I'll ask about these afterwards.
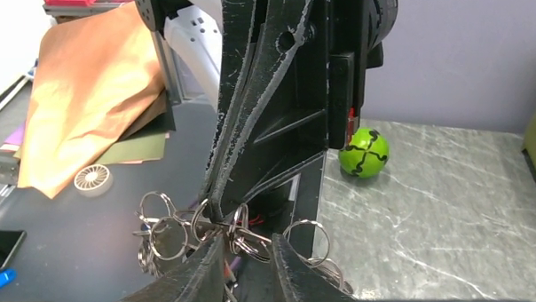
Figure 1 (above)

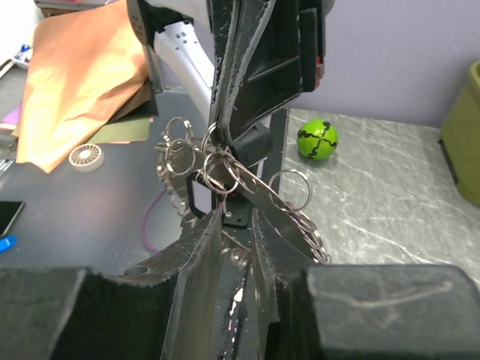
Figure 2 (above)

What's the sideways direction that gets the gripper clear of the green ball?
left
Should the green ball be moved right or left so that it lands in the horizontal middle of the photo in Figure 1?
left
